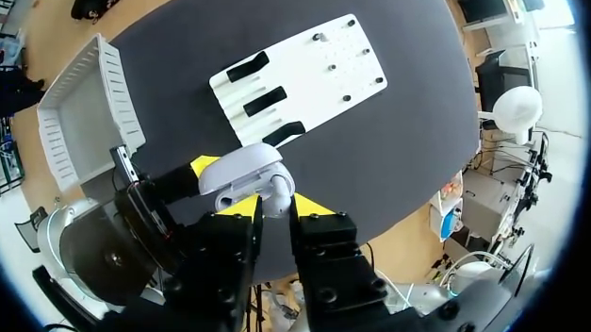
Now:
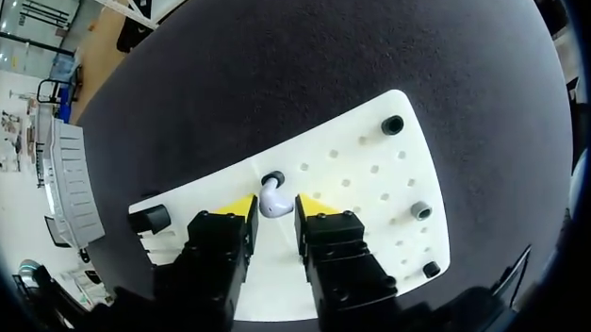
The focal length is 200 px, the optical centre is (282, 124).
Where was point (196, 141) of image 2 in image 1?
[275, 29]
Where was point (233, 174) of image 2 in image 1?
[298, 39]
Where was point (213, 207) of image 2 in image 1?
[288, 55]
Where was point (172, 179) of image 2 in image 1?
[258, 49]
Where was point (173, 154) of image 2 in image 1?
[259, 35]
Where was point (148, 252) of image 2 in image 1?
[225, 111]
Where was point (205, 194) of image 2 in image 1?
[284, 50]
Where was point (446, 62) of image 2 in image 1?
[371, 9]
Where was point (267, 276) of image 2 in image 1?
[315, 87]
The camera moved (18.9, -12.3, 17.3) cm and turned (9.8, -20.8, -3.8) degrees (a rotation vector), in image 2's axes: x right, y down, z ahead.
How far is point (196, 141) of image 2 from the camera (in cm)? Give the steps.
In image 1: (275, 29)
Lens distortion: too large to triangulate
Depth by eye ≈ 15.6 cm
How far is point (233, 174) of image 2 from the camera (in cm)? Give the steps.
In image 1: (298, 39)
Lens distortion: too large to triangulate
Depth by eye ≈ 13.9 cm
